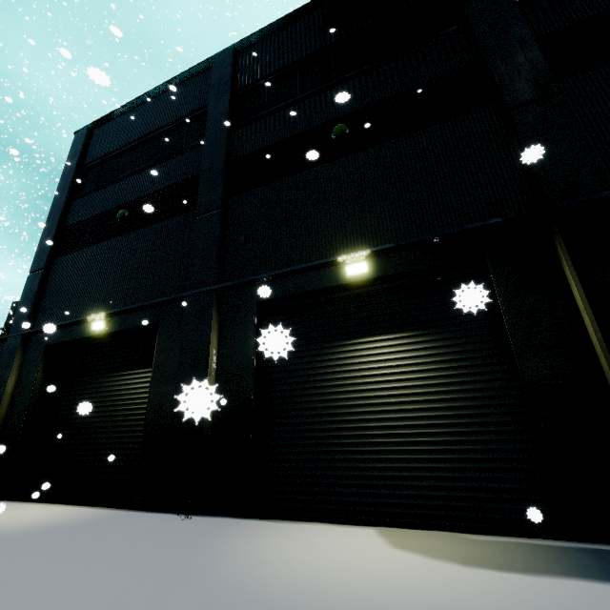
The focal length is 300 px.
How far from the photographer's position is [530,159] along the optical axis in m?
1.94

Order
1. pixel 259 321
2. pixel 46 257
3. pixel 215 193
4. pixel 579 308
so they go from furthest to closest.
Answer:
pixel 46 257
pixel 215 193
pixel 259 321
pixel 579 308

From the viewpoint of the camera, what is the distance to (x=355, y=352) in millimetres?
6363

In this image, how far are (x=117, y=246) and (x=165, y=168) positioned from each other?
3.23 meters

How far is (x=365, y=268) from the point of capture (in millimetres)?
6355

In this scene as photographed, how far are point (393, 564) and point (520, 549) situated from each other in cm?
167

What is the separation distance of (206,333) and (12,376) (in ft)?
25.6

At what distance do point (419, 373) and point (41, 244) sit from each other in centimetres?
1460

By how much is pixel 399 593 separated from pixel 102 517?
19.9ft

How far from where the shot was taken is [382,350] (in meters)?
6.17

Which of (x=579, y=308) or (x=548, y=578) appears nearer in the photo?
(x=548, y=578)

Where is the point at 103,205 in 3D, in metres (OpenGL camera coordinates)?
(-7.71, 3.81, -11.67)

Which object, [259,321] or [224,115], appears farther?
[224,115]

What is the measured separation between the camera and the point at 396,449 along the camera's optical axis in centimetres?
549

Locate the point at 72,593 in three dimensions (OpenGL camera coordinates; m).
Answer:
(-2.40, -2.98, -3.15)

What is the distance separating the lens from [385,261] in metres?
6.42

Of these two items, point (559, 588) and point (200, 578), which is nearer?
point (559, 588)

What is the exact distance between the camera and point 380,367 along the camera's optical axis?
19.9 ft

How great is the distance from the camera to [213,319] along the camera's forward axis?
745 cm

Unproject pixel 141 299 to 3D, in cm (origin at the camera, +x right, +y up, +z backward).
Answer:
(-483, 15, -901)

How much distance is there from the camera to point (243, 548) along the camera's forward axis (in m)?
4.15

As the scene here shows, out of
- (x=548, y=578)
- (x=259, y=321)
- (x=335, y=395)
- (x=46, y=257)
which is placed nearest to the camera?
(x=548, y=578)

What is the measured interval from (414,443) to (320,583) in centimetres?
293
